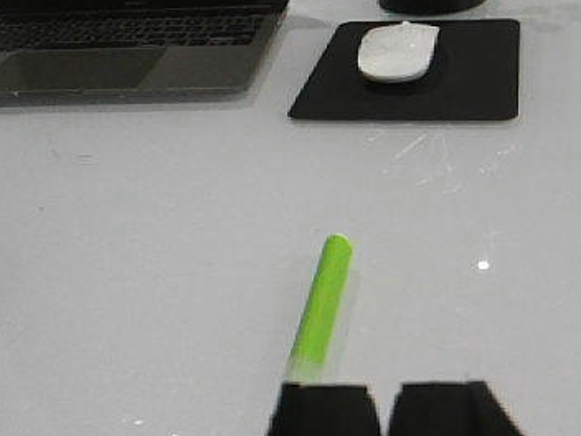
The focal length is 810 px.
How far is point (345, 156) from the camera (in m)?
0.528
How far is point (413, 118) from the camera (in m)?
0.568
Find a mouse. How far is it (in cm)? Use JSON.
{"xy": [396, 53], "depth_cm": 62.0}
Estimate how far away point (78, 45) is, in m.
0.713
